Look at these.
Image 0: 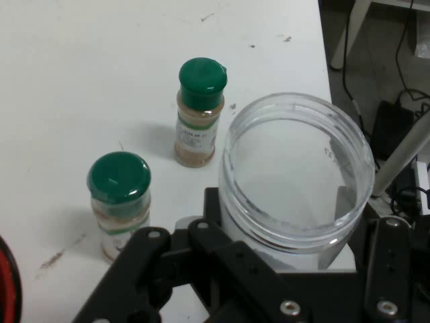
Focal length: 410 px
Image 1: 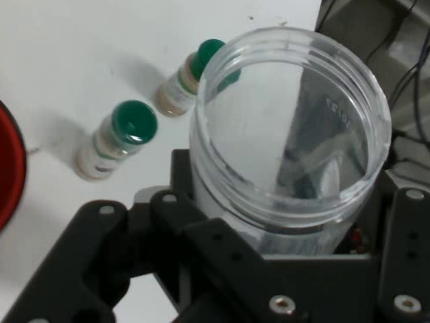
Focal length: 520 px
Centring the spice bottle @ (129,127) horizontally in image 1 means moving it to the right.
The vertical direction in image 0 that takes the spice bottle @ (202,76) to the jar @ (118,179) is down.
